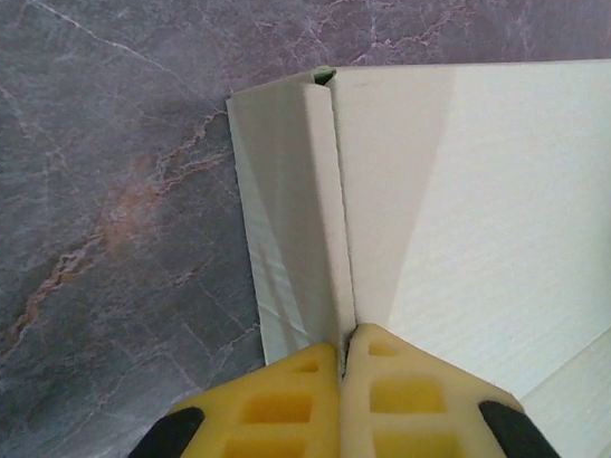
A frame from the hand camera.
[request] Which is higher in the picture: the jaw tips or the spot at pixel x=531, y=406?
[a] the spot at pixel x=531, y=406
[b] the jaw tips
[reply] b
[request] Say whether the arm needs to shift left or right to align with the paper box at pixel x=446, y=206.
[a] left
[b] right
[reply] b
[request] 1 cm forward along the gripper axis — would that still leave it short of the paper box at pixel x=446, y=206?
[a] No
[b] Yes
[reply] b
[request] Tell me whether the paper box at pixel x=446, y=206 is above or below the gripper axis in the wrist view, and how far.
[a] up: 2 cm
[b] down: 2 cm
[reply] a
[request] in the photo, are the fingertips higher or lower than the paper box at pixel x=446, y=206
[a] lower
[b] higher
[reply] a
